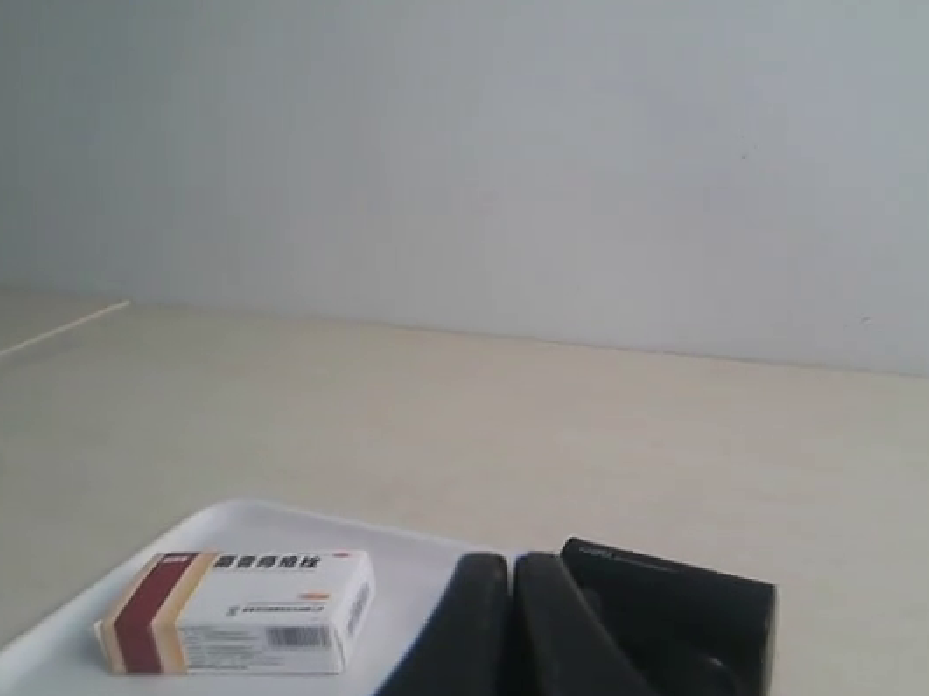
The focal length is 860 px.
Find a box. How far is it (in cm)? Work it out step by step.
Pixel: (205, 611)
Edges: (111, 612), (368, 612)
Apparent size = 368 - 111 = 257 px
Real size ≈ 12.8 cm
Depth = focal length × real size / apparent size = 860 × 12.8 / 257 = 42.8 cm
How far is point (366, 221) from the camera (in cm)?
83.6
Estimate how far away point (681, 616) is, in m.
0.360
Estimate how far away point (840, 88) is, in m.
0.586
